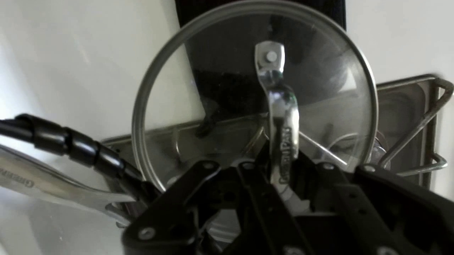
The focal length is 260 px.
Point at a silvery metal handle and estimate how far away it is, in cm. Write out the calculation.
Position in the image: (270, 54)
Edge pixels: (269, 117), (298, 113)
Apparent size = √((298 − 269)² + (117 − 113)²) = 29 px
Physical size ≈ 1.6 cm
Distance from the camera = focal length × physical size ÷ apparent size = 260 × 1.6 ÷ 29 = 14.3 cm
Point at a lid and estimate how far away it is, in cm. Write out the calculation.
Position in the image: (336, 82)
Edge pixels: (135, 102), (372, 78)
Apparent size = √((372 − 135)² + (102 − 78)²) = 238 px
Physical size ≈ 16.5 cm
Distance from the camera = focal length × physical size ÷ apparent size = 260 × 16.5 ÷ 238 = 18.0 cm
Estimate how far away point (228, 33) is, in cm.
17.1
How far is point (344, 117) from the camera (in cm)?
19.2
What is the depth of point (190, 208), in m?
0.096
